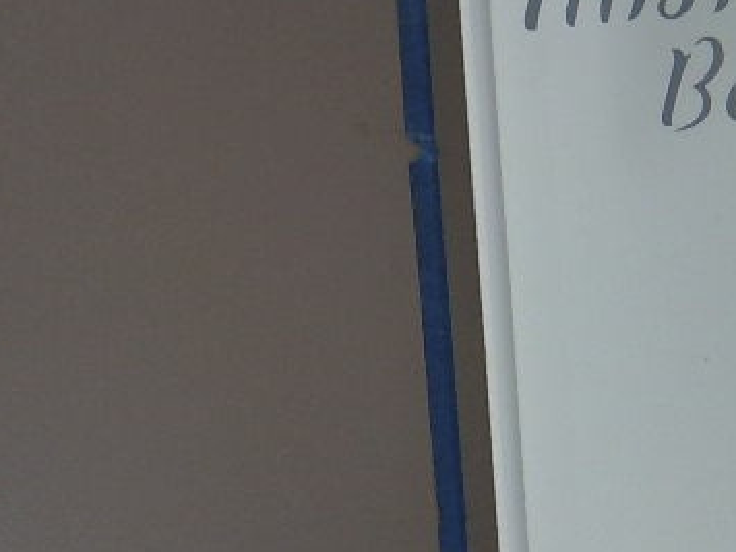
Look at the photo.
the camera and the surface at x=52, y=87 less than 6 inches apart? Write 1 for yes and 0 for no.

0

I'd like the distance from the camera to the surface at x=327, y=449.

13.4 inches, roughly.

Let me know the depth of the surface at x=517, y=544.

It's about 13.4 inches away.

